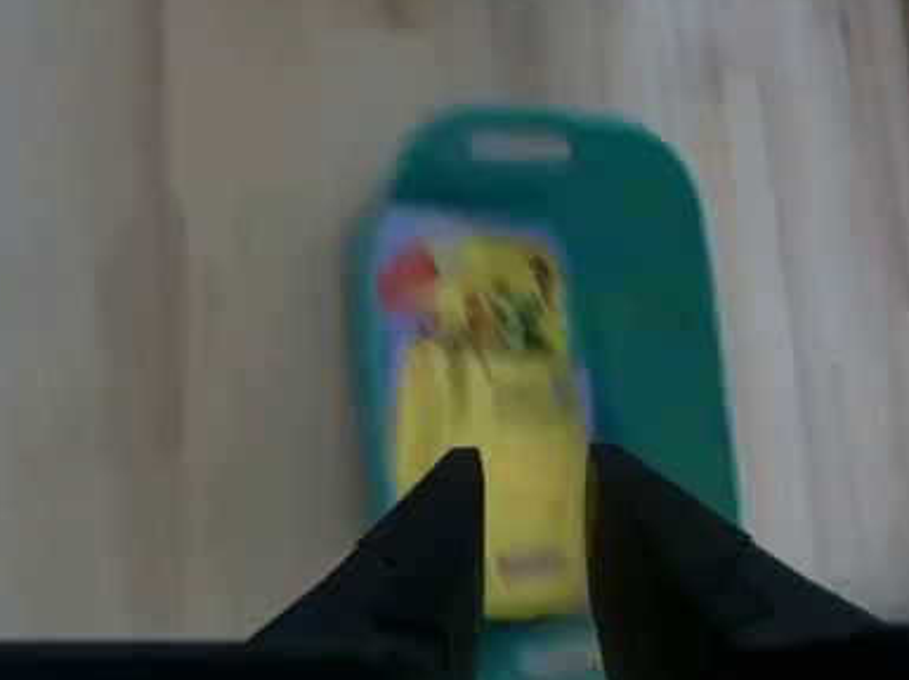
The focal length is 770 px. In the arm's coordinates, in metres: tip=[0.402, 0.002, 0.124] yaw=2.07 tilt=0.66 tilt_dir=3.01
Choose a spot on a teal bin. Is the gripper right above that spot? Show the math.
Teal bin: at (567, 173)
Where the gripper would land: (290, 471)
Gap right in the image: about 0.074 m
Gap up in the image: about 0.093 m
Image right, in the arm's axes = (cos(yaw), sin(yaw)) = (cos(2.07), sin(2.07)) = (-0.479, 0.878)
Image up, in the arm's axes = (-sin(yaw), cos(yaw)) = (-0.878, -0.479)
Move = gap right * image right + gap up * image up = 0.074 * (-0.479, 0.878) + 0.093 * (-0.878, -0.479) = (-0.117, 0.020) m
Goal = tip + move = (0.402, 0.002) + (-0.117, 0.020) = (0.285, 0.022) m
Length of the move = sqrt((-0.117)^2 + 0.020^2) = 0.119 m
Lined up (within 0.02 m)? 0.119 >= 0.02, so no
